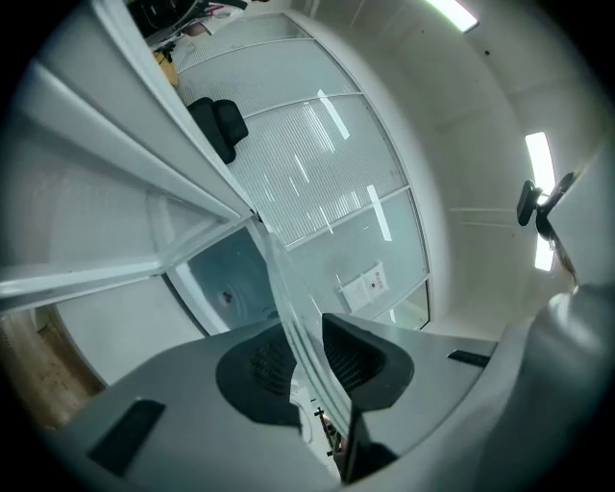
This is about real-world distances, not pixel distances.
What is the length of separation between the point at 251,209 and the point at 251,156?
951mm

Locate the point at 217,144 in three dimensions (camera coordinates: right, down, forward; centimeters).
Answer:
(-57.5, -63.2, 72.2)

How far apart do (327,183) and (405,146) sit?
3.348 feet

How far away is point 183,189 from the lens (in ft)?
0.276

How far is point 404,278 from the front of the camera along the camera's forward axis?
1.341m

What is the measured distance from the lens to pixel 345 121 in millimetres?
1009

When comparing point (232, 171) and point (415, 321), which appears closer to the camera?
point (232, 171)

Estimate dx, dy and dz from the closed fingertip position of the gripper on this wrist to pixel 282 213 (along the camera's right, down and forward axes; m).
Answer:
(-0.196, -0.269, 0.901)

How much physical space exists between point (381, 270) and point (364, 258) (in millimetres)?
241

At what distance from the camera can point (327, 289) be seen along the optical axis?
3.809 ft

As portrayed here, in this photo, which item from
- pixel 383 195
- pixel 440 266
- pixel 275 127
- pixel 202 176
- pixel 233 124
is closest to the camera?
pixel 202 176

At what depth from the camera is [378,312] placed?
132.1 centimetres

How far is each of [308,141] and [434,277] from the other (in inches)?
81.02

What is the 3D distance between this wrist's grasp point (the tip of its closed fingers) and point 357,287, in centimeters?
123.2

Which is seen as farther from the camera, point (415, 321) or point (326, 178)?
point (415, 321)

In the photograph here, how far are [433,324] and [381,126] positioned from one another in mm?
2710

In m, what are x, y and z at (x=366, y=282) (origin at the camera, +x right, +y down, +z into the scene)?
(0.523, 0.352, 1.230)

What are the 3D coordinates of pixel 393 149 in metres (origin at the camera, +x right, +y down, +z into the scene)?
(0.821, -0.916, 1.135)

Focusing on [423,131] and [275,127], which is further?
[423,131]

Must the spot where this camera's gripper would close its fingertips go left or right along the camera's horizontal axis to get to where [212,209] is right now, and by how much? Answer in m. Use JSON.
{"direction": "left", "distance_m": 0.114}

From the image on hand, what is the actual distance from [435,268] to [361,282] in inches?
44.78

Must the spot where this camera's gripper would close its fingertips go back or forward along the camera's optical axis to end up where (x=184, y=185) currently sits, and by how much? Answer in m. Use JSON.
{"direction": "back", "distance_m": 0.028}

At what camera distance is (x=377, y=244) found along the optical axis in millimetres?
1212

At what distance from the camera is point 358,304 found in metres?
1.244

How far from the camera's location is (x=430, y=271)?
1.413 metres

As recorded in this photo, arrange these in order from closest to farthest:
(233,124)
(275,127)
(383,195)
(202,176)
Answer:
(202,176) < (233,124) < (275,127) < (383,195)

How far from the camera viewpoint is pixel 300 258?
3.551 ft
